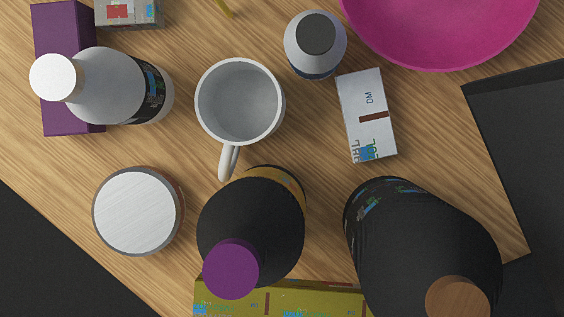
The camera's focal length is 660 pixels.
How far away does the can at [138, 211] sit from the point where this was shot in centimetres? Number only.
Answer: 61.8
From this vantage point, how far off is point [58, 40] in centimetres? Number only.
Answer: 59.6
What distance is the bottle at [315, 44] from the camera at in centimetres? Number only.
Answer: 49.2
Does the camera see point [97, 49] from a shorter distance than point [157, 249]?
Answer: Yes
